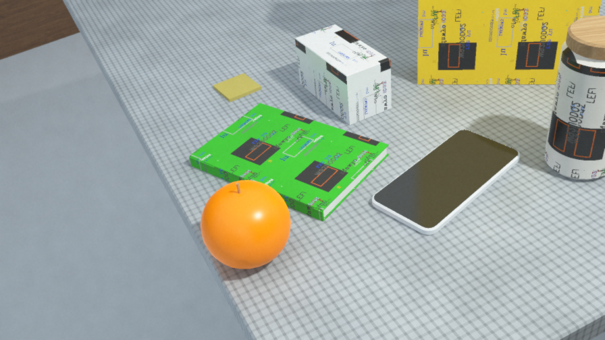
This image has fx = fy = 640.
Q1. Need depth of the book at (292,158) from the camera. [cm] Number only.
A1. 69.5

Q2. Give the depth of the point at (12,75) relative to the camera. [cm] Number only.
A2. 262.4

Q3. So which is further, the phone at (445,181) or the tile at (237,87)?
A3. tile

Q4. Camera-to-box at (344,73) range (cm)? Number only.
A4. 72.1

Q5. What's the distance from my viewpoint to the point at (94,134) (cm)? Number only.
A5. 220.4

Q6. The point at (262,64) is it farther from camera than the point at (218,171)? Answer yes or no.
A6. Yes.

Q7. Estimate how far from the lens the point at (307,187) is. [cm] Number only.
A7. 65.2

